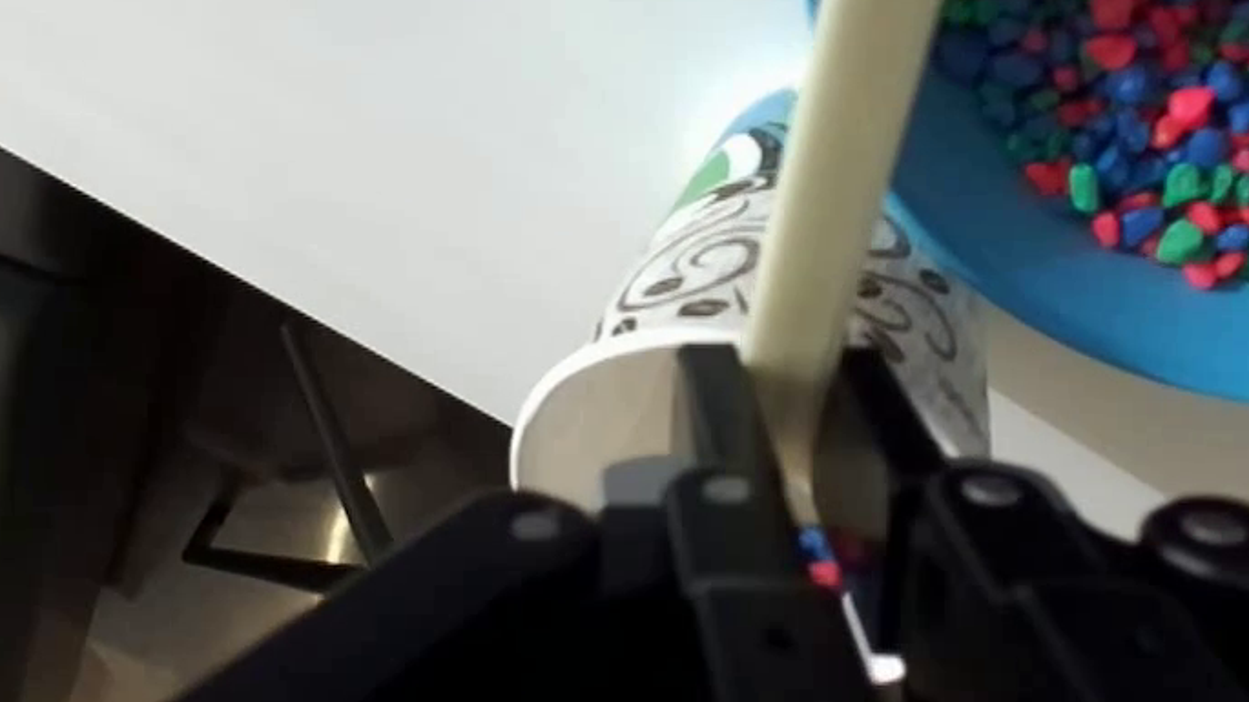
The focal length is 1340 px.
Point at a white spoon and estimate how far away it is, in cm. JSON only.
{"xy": [857, 95], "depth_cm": 13.6}
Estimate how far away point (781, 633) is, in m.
0.098
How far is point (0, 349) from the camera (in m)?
0.934
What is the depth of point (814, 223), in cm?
14.6
